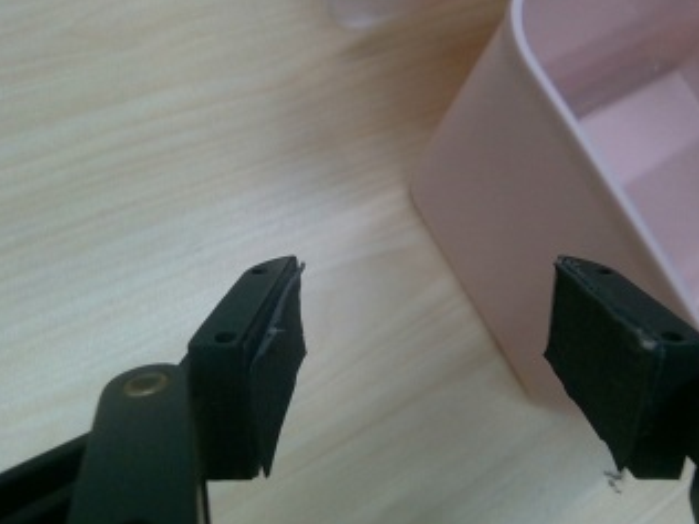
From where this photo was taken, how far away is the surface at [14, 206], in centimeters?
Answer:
21.5 centimeters
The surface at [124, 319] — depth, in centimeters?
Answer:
21.3 centimeters
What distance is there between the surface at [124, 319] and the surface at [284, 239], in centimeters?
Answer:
7.7 centimeters
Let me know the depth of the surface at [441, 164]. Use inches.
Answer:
7.7 inches
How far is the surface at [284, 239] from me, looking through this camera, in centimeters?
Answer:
23.1 centimeters
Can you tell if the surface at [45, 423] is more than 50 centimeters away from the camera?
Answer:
No
